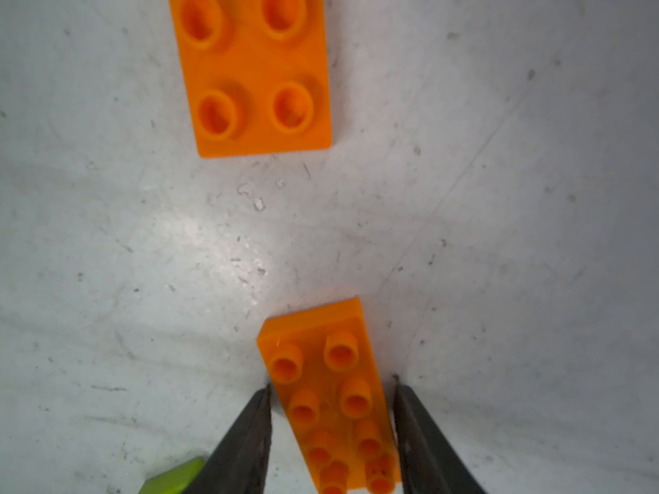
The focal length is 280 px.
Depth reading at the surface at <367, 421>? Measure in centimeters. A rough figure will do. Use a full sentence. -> The surface at <367, 421> is at a depth of 9 cm.
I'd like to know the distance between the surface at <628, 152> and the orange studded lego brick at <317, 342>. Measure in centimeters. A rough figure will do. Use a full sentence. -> The straight-line distance between the surface at <628, 152> and the orange studded lego brick at <317, 342> is 9 cm.
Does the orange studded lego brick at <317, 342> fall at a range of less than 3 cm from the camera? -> No
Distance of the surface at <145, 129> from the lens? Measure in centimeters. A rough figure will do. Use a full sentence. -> The surface at <145, 129> sits 7 cm from the camera.
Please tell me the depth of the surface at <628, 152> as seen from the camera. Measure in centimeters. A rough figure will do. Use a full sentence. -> In this image, the depth of the surface at <628, 152> is roughly 7 cm.
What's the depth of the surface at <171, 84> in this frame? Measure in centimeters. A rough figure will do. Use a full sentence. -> From where the picture was taken, the surface at <171, 84> is about 7 cm away.
